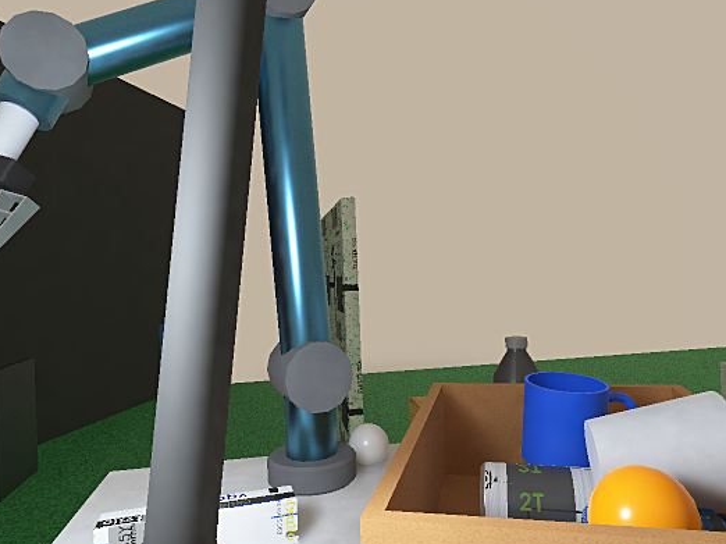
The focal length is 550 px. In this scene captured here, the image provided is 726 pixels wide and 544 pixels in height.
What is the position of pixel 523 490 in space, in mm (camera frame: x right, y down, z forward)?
(149, 202, 507)

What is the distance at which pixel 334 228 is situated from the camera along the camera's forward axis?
1960 millimetres

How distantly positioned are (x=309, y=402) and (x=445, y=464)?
0.655ft

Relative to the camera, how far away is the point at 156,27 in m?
0.66

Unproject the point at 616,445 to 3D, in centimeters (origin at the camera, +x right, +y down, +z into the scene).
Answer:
(19.1, 13.1, 41.1)

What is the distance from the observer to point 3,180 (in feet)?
1.93

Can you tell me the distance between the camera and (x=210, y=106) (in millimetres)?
310

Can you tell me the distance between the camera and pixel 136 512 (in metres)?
0.54

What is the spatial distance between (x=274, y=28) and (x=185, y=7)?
0.11 m

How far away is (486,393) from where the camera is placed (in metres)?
0.70

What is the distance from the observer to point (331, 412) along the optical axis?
0.71 meters

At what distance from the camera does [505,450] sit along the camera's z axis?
2.297 ft
